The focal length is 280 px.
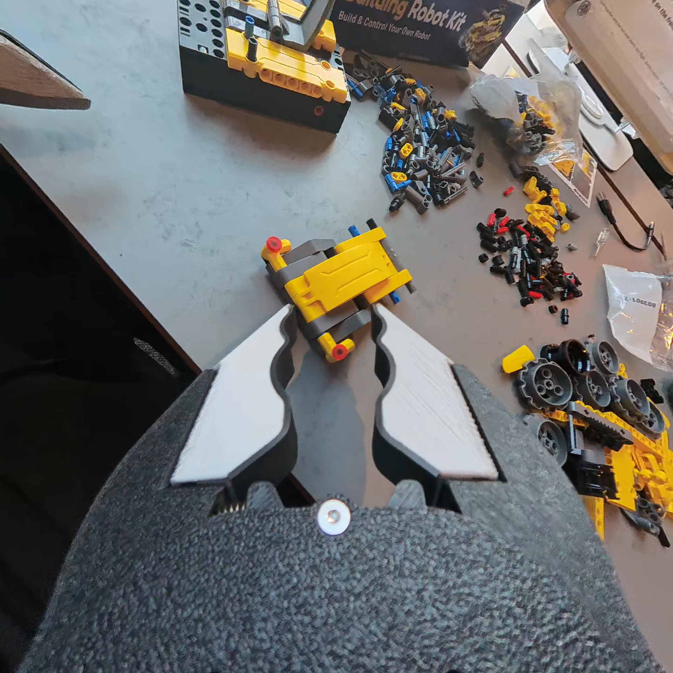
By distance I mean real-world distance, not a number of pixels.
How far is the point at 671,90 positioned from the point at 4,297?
70.0cm

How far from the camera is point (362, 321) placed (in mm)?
154

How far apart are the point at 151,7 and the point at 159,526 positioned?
29.1 centimetres

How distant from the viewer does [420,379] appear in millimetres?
89

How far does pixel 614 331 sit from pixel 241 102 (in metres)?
0.38

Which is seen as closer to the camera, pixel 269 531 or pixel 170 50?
pixel 269 531

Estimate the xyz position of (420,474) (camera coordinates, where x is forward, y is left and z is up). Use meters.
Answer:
(0.065, -0.019, -0.032)

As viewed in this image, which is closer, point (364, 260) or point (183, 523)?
point (183, 523)

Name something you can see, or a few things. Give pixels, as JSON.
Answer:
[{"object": "yellow chassis", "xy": [621, 478]}]

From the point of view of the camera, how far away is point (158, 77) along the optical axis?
169mm

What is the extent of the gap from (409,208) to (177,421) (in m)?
0.22

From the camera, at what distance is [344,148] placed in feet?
0.71

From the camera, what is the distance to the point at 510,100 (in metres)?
0.25

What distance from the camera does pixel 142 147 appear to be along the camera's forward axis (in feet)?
0.50

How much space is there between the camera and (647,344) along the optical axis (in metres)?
0.28

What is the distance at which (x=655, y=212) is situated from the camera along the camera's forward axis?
0.46m

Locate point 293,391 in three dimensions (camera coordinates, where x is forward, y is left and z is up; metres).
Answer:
(0.148, 0.023, -0.029)

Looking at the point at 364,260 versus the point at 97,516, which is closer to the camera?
the point at 97,516
